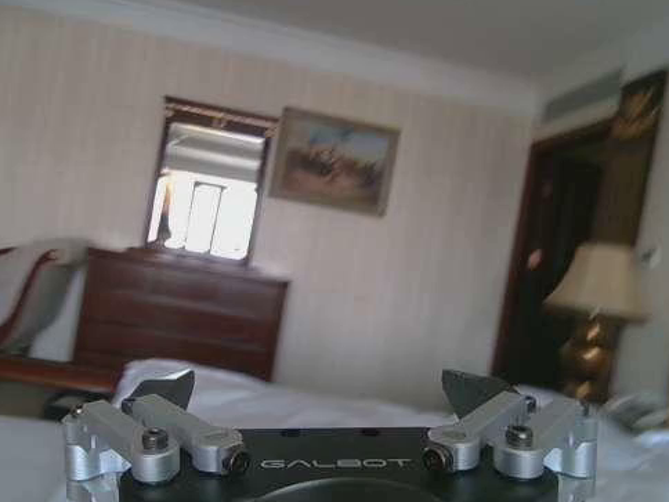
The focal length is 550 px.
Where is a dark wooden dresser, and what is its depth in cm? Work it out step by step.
Pixel: (154, 303)
Edge pixels: (84, 303), (278, 333)
Size in the image = √((278 - 84)² + (333 - 303)²) = 196 px
Real size ≈ 108.9 cm
Distance = focal length × real size / size in the image = 550 × 108.9 / 196 = 305.6 cm
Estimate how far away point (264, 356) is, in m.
3.133
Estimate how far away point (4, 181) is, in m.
3.351
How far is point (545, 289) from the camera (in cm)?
362.1
